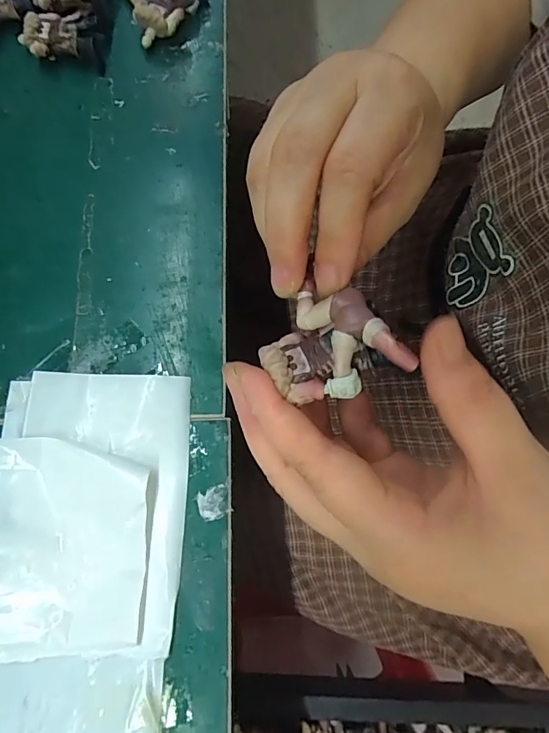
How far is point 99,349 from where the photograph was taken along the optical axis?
255 mm

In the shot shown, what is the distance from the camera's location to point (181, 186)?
0.278 m

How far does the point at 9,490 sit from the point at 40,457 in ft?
0.068

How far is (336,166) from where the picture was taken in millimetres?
145

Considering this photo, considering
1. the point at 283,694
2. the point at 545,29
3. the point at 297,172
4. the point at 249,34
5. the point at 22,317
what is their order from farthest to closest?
1. the point at 249,34
2. the point at 283,694
3. the point at 22,317
4. the point at 545,29
5. the point at 297,172

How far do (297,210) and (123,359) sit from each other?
5.89 inches

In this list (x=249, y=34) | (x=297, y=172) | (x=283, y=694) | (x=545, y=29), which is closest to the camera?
(x=297, y=172)

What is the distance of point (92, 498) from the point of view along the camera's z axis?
22.9cm

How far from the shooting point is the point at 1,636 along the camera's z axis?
0.216m

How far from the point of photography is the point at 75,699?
217 mm

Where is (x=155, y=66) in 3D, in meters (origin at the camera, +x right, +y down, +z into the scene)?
(-0.085, -0.214, 0.298)

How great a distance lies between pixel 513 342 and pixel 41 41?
0.354 meters

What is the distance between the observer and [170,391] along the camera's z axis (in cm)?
24.5

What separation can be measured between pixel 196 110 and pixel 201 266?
0.116 meters

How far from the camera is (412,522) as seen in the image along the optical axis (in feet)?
0.473

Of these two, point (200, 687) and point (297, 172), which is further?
point (200, 687)

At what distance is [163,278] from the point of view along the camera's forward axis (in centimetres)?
26.5

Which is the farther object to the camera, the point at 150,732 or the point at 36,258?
the point at 36,258

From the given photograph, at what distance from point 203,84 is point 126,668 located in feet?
1.148

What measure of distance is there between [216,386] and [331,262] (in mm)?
118

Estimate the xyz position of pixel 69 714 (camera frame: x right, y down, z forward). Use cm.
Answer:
(-9.8, 16.4, 21.6)

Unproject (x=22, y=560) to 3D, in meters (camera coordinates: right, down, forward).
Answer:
(-0.127, 0.096, 0.223)

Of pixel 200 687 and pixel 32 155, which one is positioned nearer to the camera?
pixel 200 687
